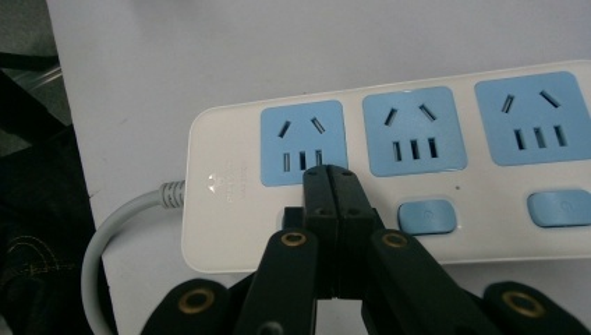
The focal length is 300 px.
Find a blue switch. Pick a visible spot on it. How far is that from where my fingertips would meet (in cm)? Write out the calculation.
Where the fingertips would meet: at (319, 185), depth ~ 11.2 cm
Blue switch: at (559, 208), depth ~ 9.7 cm
Ahead = object depth - fingertip depth = 9.7 - 11.2 = -1.5 cm
Right of the fingertips ~ 7.6 cm
Down from the fingertips ~ 0.7 cm
Total distance = sqrt(ahead**2 + right**2 + down**2) = sqrt((-1.5)**2 + 7.6**2 + 0.7**2) = 7.8 cm
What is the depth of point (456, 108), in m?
0.114
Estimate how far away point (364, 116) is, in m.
0.120
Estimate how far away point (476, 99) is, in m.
0.113
